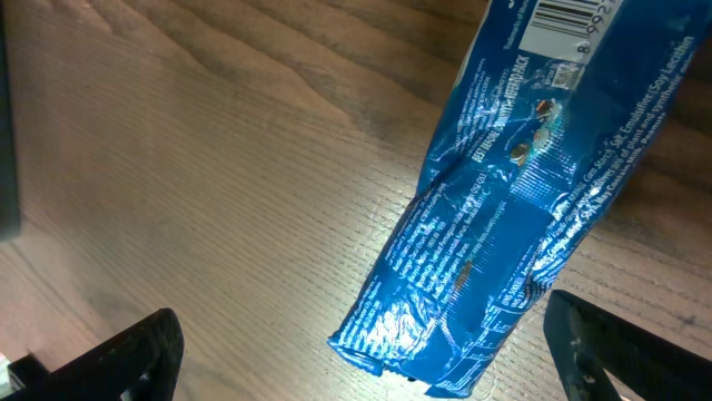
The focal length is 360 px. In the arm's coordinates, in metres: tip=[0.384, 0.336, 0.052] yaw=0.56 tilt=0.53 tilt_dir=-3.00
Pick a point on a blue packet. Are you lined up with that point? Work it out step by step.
Blue packet: pixel (576, 62)
Going straight down, the gripper lands at: (398, 282)
Offset right in the picture ≈ 0.045 m
Offset up in the picture ≈ 0.068 m
Picture right, in the arm's axes = (cos(yaw), sin(yaw)) = (cos(0.56), sin(0.56)) = (0.847, 0.531)
Picture up, in the arm's axes = (-sin(yaw), cos(yaw)) = (-0.531, 0.847)
Move = offset right · picture right + offset up · picture up = 0.045 · (0.847, 0.531) + 0.068 · (-0.531, 0.847) = (0.002, 0.081) m
New position = tip + move = (0.384, 0.336) + (0.002, 0.081) = (0.386, 0.417) m
Distance to move = √(0.002² + 0.081²) = 0.081 m
Lined up (within 0.02 m)? 0.081 ≥ 0.02, so no
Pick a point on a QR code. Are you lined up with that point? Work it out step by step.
QR code: pixel (564, 81)
Going straight down, the gripper lands at: (398, 282)
Offset right in the picture ≈ 0.043 m
Offset up in the picture ≈ 0.064 m
Picture right, in the arm's axes = (cos(yaw), sin(yaw)) = (cos(0.56), sin(0.56)) = (0.847, 0.531)
Picture up, in the arm's axes = (-sin(yaw), cos(yaw)) = (-0.531, 0.847)
Move = offset right · picture right + offset up · picture up = 0.043 · (0.847, 0.531) + 0.064 · (-0.531, 0.847) = (0.002, 0.077) m
New position = tip + move = (0.384, 0.336) + (0.002, 0.077) = (0.386, 0.413) m
Distance to move = √(0.002² + 0.077²) = 0.077 m
Lined up (within 0.02 m)? 0.077 ≥ 0.02, so no
